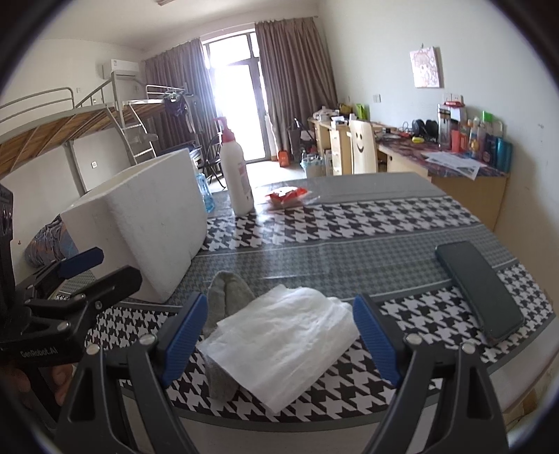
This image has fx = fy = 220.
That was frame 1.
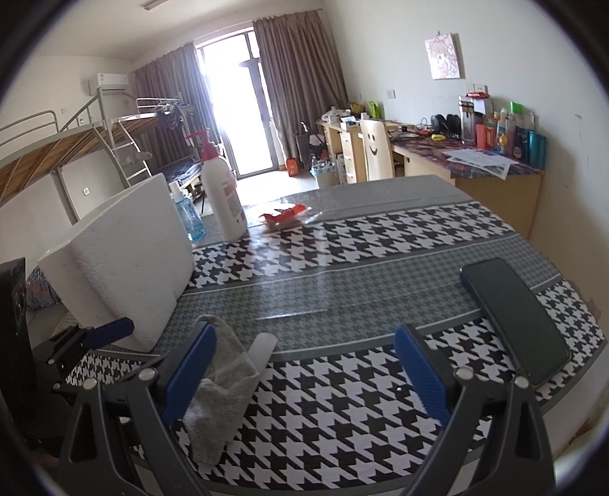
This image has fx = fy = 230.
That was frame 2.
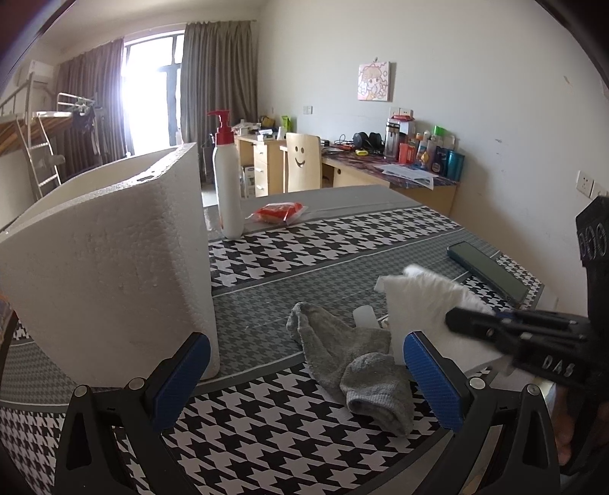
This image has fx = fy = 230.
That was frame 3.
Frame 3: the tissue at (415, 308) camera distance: 6.3 inches
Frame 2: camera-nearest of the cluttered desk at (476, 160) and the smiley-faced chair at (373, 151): The cluttered desk
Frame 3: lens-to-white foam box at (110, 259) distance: 3.3 inches
